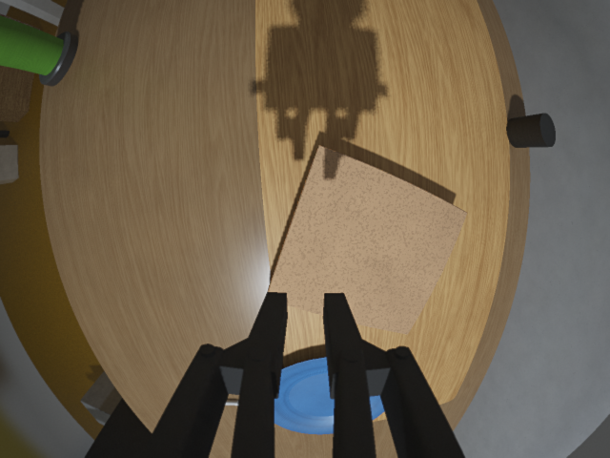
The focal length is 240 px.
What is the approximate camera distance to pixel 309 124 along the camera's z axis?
0.667 ft

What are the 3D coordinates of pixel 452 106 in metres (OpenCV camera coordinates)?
(0.157, -0.131, 0.198)

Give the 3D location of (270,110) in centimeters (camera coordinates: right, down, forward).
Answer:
(-3.2, -10.9, 19.9)

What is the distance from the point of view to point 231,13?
0.17 metres

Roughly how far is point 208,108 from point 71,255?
0.29m

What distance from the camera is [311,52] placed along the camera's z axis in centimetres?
18.6

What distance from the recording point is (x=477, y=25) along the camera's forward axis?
0.551 ft

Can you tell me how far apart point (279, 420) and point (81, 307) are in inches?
14.25

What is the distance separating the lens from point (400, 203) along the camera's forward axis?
0.629ft

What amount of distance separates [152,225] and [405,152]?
0.899ft

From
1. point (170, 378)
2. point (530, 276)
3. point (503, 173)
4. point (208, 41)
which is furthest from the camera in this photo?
point (530, 276)

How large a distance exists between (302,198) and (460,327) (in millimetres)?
279

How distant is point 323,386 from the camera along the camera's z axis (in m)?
0.27

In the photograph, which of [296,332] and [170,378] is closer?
[296,332]

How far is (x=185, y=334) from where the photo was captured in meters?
0.26

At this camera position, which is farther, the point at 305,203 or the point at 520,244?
the point at 520,244

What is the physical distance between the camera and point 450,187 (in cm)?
21.8
